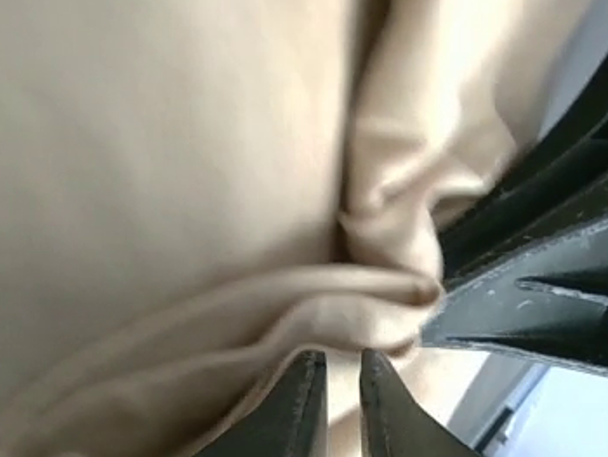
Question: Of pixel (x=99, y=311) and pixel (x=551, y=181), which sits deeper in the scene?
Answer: pixel (x=551, y=181)

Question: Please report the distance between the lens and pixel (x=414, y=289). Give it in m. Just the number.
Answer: 0.16

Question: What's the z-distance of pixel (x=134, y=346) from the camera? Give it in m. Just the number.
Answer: 0.11

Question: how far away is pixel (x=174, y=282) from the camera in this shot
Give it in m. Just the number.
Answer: 0.12

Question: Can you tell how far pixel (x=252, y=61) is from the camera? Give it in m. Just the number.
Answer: 0.11

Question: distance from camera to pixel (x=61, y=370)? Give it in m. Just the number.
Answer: 0.10

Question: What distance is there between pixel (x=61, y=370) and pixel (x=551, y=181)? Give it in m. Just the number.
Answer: 0.15

